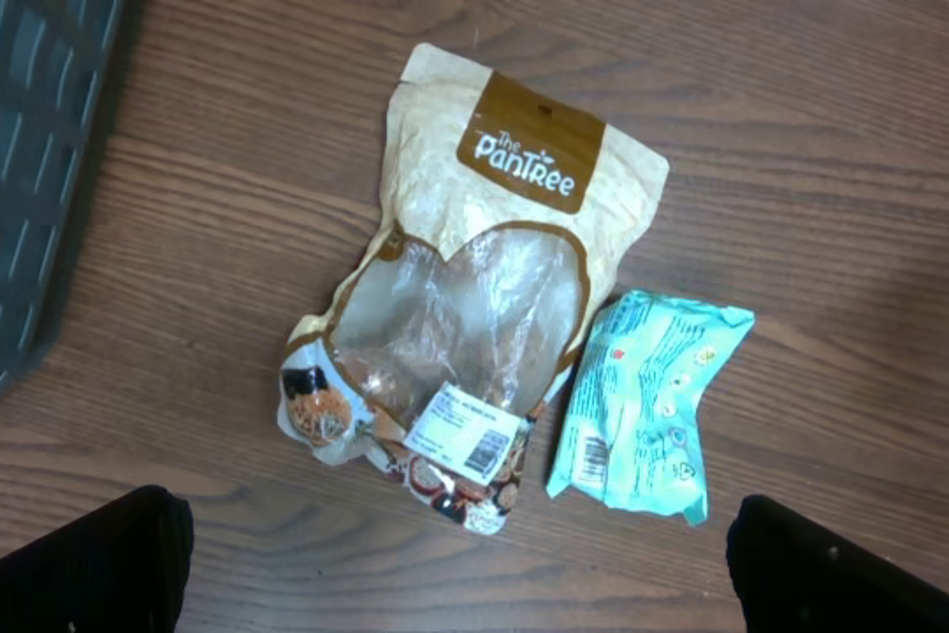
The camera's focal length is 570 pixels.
lateral correction for the teal packet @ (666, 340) = Right by 11 cm
TCP approach distance the beige Pantree snack bag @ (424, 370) = 17 cm
the beige Pantree snack bag side relative to gripper (left/right) = Left
forward gap from the fingertips along the gripper's axis to the teal packet = 18 cm
